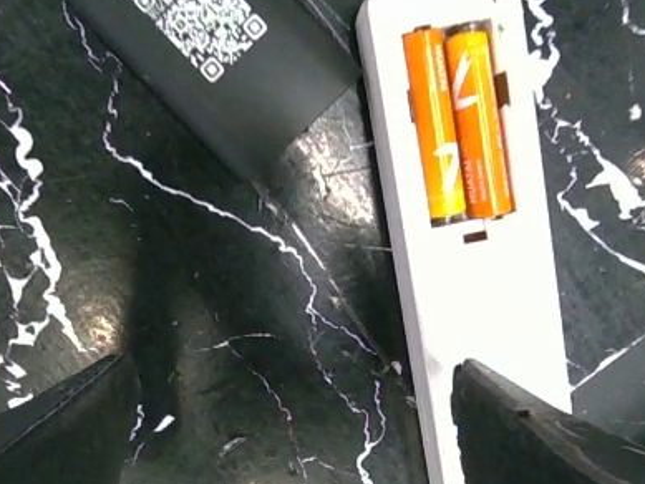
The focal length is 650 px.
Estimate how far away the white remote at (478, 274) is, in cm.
15.7
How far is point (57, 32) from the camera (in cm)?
15.9
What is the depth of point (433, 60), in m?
0.15
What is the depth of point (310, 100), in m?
0.15
